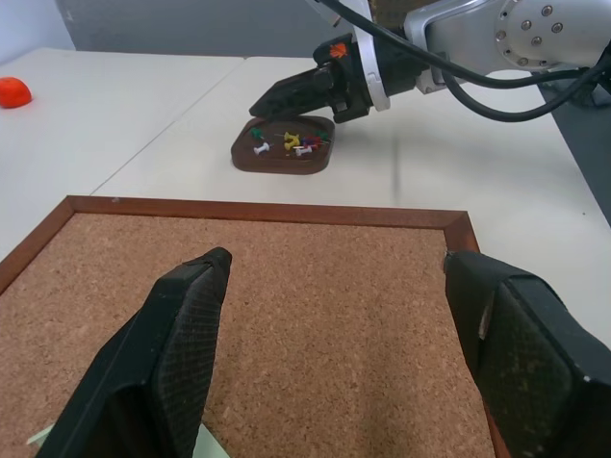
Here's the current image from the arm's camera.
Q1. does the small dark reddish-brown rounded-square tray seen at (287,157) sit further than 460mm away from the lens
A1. No.

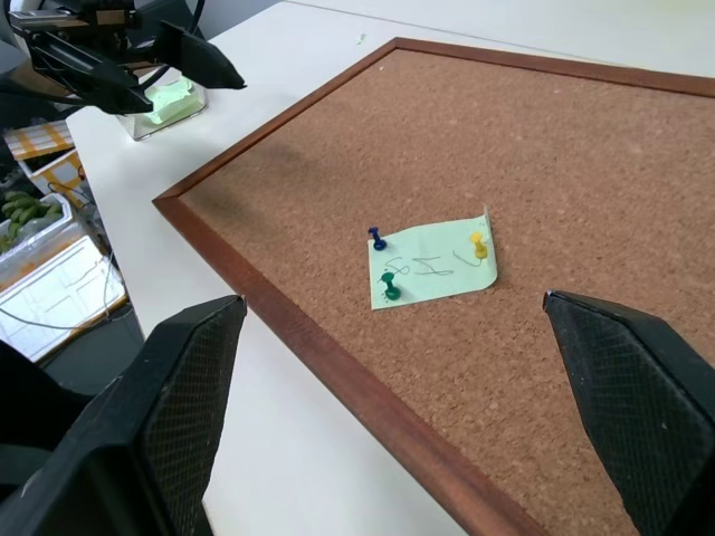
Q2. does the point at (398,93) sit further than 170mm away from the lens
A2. Yes.

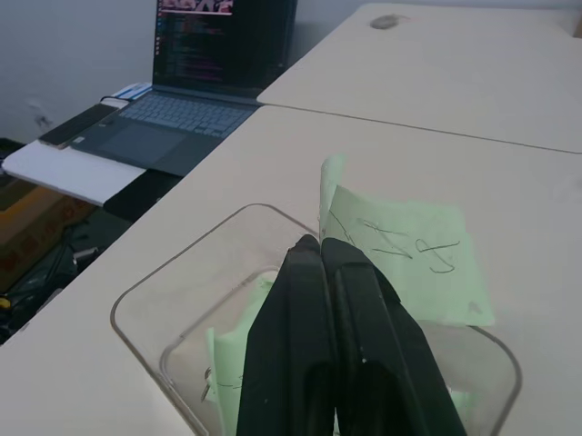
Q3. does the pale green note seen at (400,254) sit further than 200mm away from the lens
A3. No.

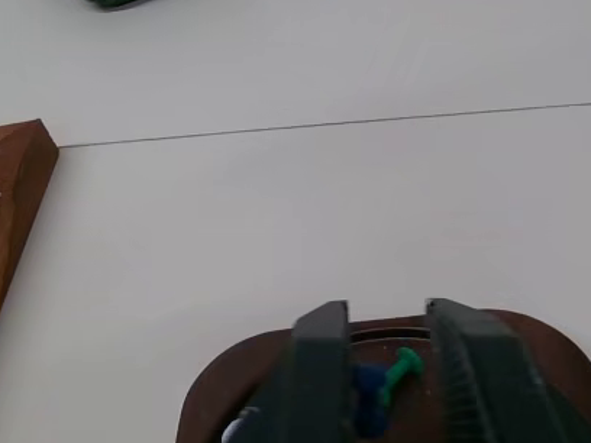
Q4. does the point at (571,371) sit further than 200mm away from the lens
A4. No.

